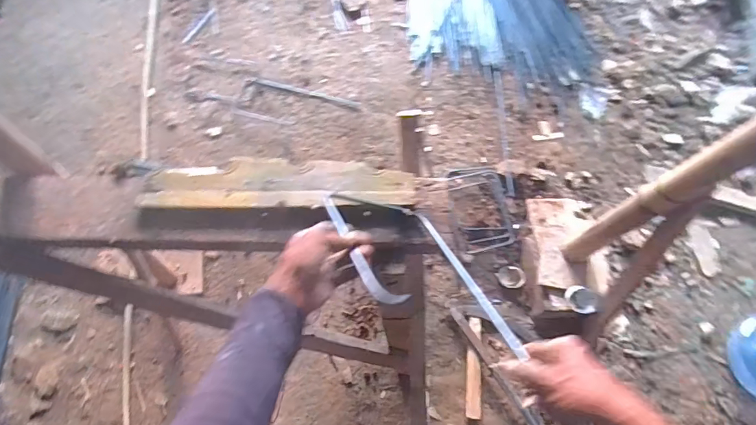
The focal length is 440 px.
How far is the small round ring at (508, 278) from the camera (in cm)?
143.7
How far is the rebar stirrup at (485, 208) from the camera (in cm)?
150.4
